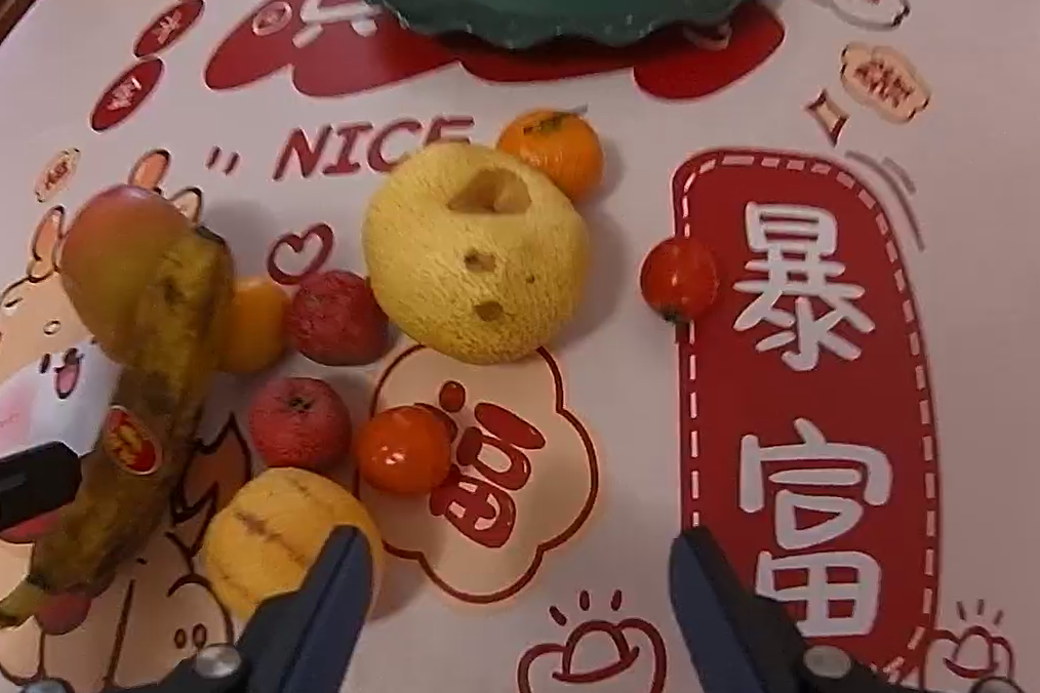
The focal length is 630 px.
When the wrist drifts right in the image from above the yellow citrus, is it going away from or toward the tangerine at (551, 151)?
Toward
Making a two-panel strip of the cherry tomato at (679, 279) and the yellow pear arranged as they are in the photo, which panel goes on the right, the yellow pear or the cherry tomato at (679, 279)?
The cherry tomato
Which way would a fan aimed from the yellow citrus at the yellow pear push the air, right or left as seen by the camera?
Right
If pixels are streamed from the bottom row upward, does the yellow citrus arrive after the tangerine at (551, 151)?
No
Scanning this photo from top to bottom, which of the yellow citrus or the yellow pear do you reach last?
The yellow citrus
